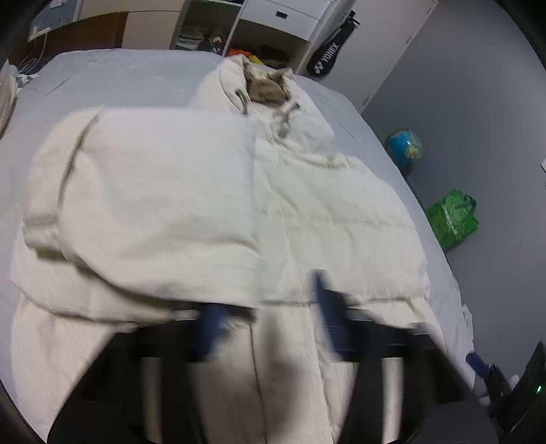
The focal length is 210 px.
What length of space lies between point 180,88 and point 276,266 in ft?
1.47

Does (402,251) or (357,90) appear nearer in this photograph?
(402,251)

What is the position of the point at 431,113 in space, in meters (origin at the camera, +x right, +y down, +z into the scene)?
(1.292, -0.904, 1.166)

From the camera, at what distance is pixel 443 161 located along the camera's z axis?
1.13 meters

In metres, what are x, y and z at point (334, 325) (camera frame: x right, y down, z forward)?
(0.026, 0.043, 0.080)

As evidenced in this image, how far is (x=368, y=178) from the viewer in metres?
0.30

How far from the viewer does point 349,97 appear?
1.76m

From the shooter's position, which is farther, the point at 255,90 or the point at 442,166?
the point at 442,166

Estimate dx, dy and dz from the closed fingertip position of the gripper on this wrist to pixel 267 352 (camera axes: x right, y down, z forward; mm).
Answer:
(-4, 67, 16)

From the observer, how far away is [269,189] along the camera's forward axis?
244 millimetres

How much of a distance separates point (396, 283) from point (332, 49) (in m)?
1.91

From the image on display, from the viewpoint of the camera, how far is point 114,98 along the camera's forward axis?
28.0 cm

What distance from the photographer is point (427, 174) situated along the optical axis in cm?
128.1

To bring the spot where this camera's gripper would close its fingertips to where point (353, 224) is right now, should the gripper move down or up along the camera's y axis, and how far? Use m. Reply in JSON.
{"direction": "up", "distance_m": 0.036}

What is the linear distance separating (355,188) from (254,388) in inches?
10.38

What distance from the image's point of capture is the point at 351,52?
4.282ft

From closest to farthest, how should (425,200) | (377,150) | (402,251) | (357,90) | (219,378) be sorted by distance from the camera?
(219,378) → (402,251) → (377,150) → (425,200) → (357,90)

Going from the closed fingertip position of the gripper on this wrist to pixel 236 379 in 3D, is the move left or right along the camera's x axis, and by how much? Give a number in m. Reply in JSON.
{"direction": "left", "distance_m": 0.027}

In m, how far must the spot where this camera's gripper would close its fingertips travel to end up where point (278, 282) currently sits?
0.06

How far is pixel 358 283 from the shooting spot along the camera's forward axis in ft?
0.65

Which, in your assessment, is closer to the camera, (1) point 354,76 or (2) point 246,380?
(2) point 246,380

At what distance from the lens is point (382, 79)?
1.56 metres

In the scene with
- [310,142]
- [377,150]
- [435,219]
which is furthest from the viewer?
[435,219]

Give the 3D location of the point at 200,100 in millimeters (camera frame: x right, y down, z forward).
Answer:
(-105, -181, 255)

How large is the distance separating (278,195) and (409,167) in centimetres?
144.7

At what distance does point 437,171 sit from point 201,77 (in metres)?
1.61

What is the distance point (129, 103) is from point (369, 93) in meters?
2.25
